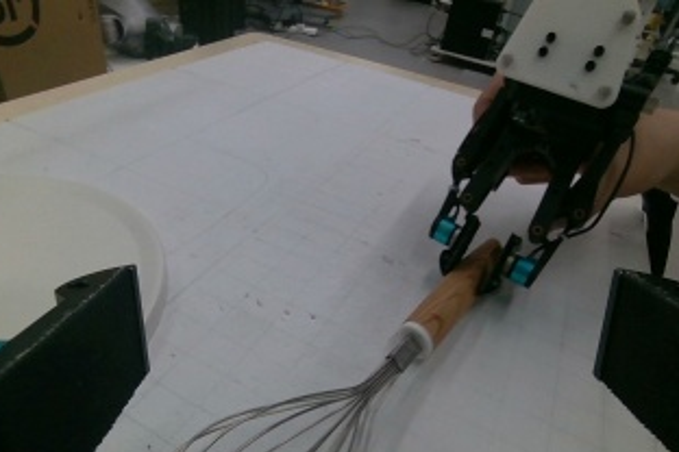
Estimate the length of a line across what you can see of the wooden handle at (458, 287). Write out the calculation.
Actual size ≈ 2.1 cm
Edge pixels: (446, 276), (474, 301)
Size in pixels = √((474 - 446)² + (301 - 276)²) = 38 px
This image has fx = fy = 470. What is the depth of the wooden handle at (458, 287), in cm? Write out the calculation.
Distance = focal length · actual size / size in pixels = 470 · 2.1 / 38 = 26.0 cm
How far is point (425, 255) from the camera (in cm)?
32.0
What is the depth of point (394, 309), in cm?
27.3
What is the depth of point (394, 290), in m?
0.29
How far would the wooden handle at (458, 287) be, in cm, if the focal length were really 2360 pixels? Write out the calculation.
Distance = focal length · actual size / size in pixels = 2360 · 2.1 / 38 = 130.4 cm
